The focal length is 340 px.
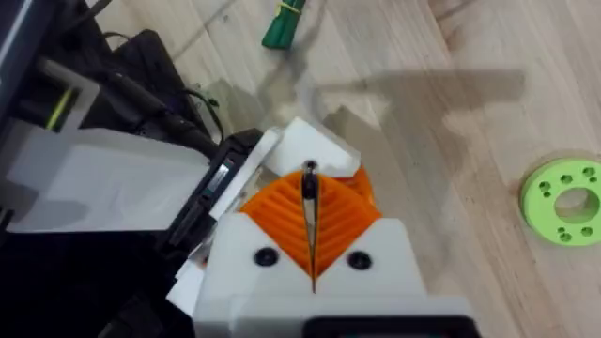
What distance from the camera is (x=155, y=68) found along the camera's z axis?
1.373ft

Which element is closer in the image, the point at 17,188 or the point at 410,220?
the point at 17,188

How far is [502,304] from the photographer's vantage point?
391 mm

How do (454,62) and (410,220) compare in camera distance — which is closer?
(454,62)

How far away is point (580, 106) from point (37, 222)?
0.434m

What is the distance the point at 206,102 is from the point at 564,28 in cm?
38.1

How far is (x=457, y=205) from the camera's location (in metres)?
0.378

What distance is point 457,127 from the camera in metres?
0.360

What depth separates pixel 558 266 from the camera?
367 millimetres

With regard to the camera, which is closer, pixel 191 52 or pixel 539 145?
pixel 539 145

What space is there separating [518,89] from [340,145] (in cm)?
23.2

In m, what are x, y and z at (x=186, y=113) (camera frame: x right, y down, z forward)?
(-0.144, -0.062, 0.417)

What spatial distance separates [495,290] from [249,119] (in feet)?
1.136

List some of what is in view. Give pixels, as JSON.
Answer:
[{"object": "thin black screw", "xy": [309, 192]}]

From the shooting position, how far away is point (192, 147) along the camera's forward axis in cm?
22.9

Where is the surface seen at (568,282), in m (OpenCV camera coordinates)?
(0.283, 0.127, 0.368)

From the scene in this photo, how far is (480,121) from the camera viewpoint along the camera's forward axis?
1.161 feet

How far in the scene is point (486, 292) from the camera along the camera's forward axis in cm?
39.2
